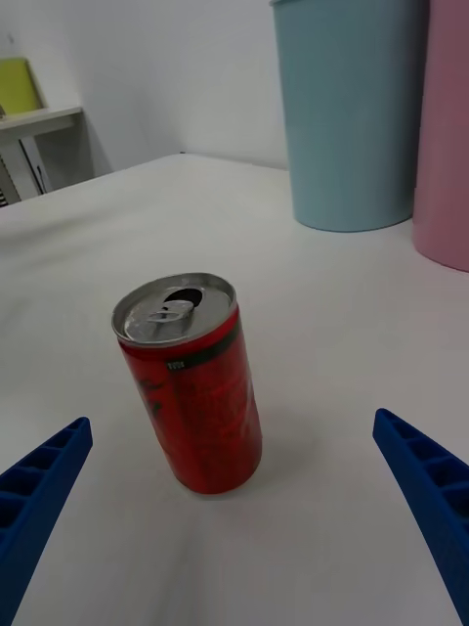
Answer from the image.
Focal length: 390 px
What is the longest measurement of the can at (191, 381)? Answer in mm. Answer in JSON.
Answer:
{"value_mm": 113}
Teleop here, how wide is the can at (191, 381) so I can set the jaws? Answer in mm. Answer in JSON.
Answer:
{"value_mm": 48}
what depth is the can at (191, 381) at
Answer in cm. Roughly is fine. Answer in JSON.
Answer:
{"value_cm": 15}
